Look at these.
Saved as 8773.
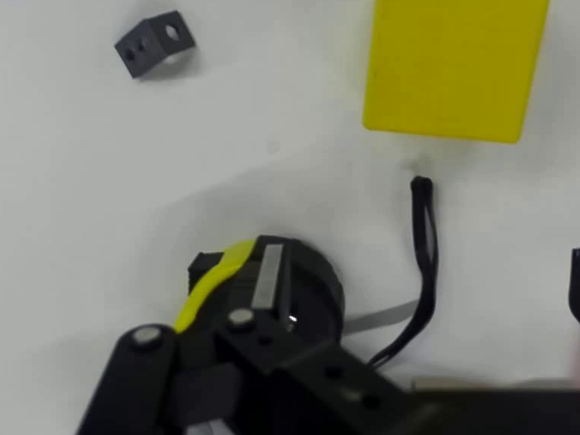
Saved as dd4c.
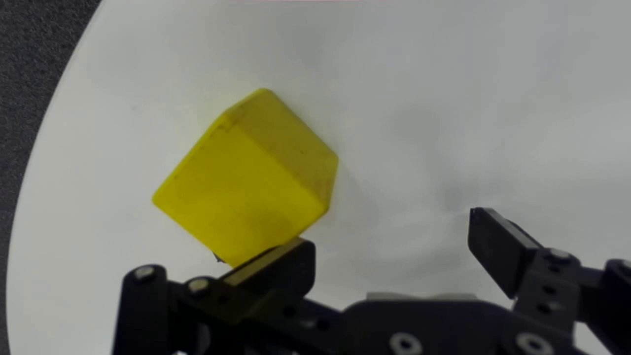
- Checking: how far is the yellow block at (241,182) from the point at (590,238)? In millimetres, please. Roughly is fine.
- Approx. 166 mm.
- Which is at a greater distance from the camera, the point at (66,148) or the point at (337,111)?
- The point at (66,148).
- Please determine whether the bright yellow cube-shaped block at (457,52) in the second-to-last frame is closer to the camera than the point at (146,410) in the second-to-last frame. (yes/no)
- No.
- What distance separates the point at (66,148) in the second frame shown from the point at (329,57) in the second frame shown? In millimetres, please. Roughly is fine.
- Approx. 150 mm.
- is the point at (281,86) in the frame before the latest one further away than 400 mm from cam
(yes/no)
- No.
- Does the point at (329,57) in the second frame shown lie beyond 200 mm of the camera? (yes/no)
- No.
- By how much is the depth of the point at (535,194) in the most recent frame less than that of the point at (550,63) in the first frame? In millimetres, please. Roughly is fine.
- 34 mm.
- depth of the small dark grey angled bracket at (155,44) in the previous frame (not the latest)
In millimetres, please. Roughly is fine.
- Approx. 200 mm.
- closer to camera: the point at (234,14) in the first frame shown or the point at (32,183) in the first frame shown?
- The point at (234,14) in the first frame shown.
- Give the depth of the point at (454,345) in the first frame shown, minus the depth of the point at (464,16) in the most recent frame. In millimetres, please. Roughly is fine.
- 108 mm.
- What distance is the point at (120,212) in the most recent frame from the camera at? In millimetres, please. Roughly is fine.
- Approx. 196 mm.
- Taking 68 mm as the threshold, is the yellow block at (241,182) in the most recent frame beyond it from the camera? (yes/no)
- Yes.
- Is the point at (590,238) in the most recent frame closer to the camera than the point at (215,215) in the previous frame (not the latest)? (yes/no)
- Yes.
